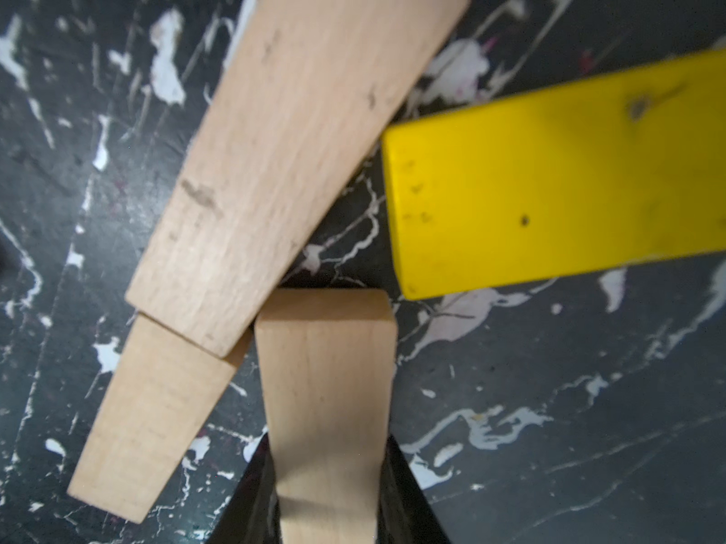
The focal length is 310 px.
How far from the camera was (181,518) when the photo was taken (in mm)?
113

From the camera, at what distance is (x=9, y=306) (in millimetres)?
74

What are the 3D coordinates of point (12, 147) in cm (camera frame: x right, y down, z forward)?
(-7.7, -2.6, 5.9)

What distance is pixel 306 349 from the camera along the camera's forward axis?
62 millimetres

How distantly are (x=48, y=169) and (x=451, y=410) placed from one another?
0.116 m

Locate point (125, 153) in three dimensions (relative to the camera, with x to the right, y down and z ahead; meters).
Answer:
(-0.051, -0.024, 0.061)

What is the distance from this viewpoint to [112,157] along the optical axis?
61 millimetres

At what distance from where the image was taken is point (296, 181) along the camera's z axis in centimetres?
5.3

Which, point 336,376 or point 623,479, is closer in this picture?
point 336,376

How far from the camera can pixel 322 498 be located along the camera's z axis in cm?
7.6

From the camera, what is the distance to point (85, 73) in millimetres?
55

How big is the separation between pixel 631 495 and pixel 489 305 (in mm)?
87

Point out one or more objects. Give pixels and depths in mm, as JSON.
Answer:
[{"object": "tan column", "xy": [287, 165], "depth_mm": 52}]

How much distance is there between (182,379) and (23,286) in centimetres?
5.1

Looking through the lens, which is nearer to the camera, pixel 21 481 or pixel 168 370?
pixel 168 370

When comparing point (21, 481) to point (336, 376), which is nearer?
point (336, 376)

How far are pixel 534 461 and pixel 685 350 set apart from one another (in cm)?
4.9

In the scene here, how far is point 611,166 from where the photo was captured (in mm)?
53
